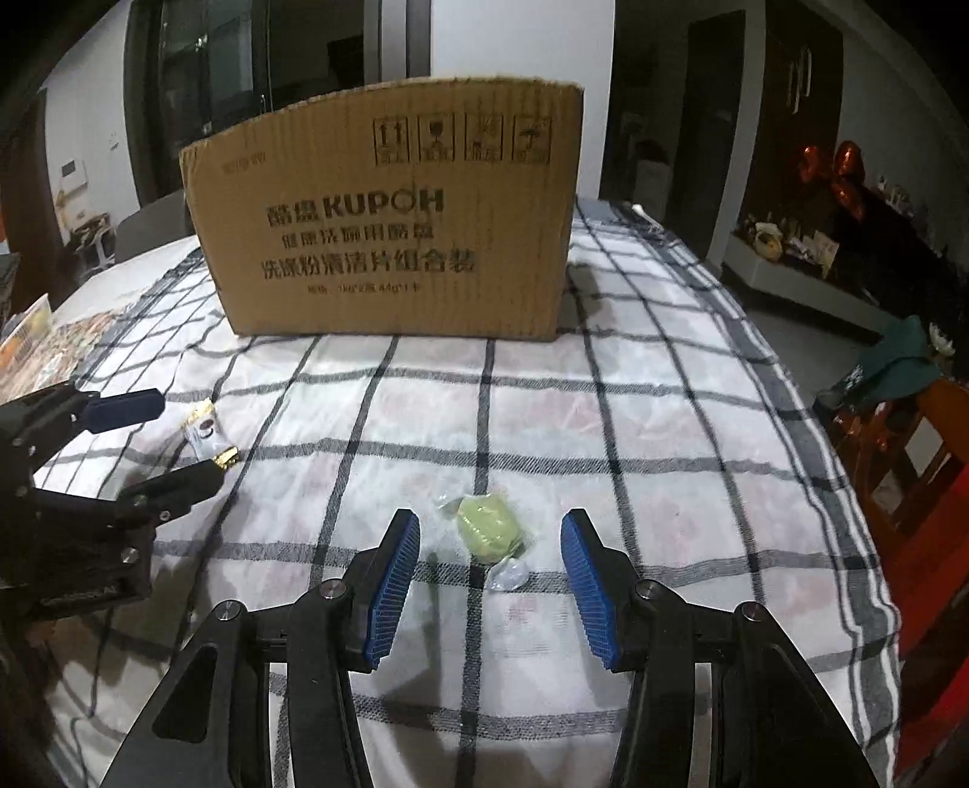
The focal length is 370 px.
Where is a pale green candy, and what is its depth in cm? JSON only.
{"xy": [489, 529], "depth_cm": 13.0}
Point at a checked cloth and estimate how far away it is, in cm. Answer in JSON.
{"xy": [661, 417], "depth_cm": 18.3}
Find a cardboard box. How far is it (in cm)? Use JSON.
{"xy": [415, 206], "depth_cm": 16.1}
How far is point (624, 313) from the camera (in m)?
0.25
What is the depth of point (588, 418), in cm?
18.2
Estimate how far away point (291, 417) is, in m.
0.18
